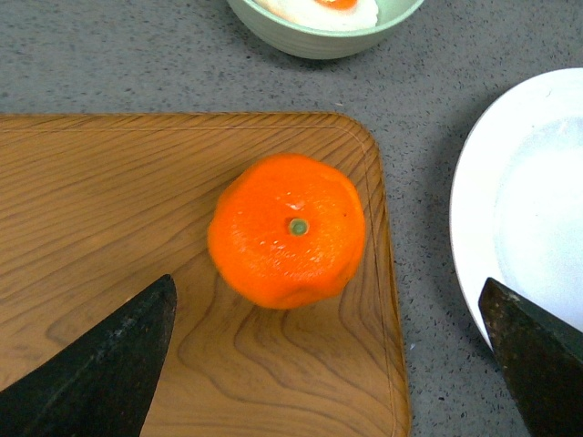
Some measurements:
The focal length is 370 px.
Is the orange at (286, 229) more than 200 mm wide, edge to edge? True or false?

False

Tell me: the orange at (286, 229) or the plate at (516, 190), which is nearer the camera? Reply in plain English.

Should be the orange.

Measure how far the plate at (516, 190) and the tray at (107, 196) are from each other. Reply in plain English.

About 256 mm, straight-line.

Tell me how far into the scene the tray at (107, 196) sits, measured from the camera. Reply in plain English.

The depth is 200 mm.

